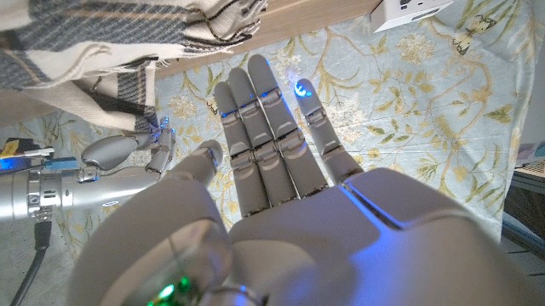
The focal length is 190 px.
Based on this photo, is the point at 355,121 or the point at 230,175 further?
the point at 230,175

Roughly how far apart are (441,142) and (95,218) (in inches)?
47.82

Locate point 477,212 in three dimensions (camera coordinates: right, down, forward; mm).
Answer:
(606, 145, 549)

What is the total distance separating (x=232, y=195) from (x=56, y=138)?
0.685 meters

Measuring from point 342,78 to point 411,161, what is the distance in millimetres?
297

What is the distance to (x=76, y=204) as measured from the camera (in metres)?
0.247

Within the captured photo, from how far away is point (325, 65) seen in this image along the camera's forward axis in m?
0.526

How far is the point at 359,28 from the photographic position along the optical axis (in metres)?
0.498

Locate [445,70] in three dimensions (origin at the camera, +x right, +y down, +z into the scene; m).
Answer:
(0.466, -0.210, 0.498)

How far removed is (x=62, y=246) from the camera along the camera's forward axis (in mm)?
815

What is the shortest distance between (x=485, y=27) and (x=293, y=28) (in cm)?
46.5

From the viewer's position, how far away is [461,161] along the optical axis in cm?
53.1

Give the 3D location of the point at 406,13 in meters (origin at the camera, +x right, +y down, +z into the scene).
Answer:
(0.309, -0.297, 0.423)

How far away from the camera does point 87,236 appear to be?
778 millimetres

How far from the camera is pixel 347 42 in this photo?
0.508 m

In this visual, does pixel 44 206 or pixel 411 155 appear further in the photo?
pixel 411 155

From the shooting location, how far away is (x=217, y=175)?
0.634 m

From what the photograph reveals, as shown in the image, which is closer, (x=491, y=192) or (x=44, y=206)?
(x=44, y=206)

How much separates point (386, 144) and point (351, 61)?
0.782 feet

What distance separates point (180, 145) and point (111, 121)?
32.7cm

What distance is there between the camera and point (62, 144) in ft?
2.290
